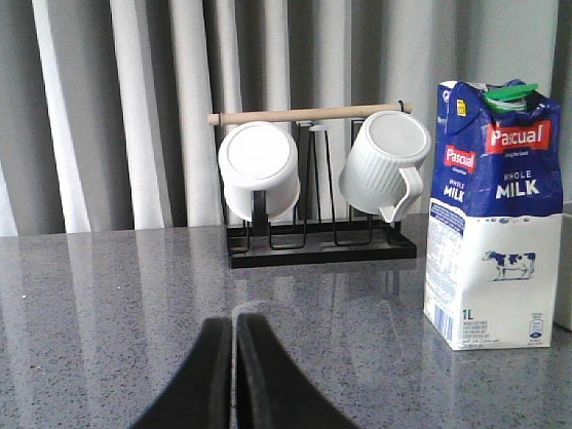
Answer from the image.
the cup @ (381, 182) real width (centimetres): 8.3
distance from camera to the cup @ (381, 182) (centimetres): 55.1
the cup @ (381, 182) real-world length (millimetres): 117
